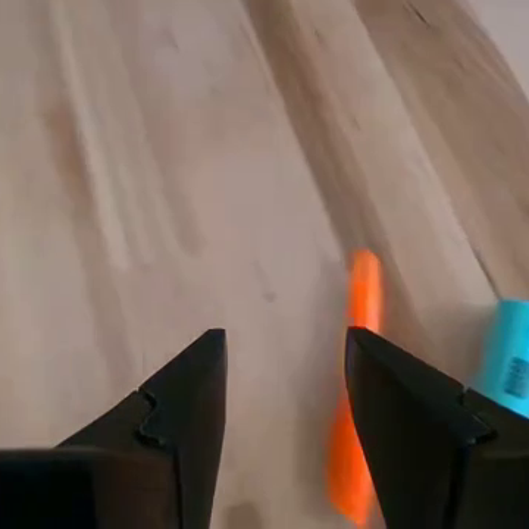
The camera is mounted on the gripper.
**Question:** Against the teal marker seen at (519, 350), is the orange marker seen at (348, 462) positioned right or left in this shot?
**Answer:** left

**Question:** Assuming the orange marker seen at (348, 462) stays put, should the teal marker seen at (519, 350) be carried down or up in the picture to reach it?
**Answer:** down

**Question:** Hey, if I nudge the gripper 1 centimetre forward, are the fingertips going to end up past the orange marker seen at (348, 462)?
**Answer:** no

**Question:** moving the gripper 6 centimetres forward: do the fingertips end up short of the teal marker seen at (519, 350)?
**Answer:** no

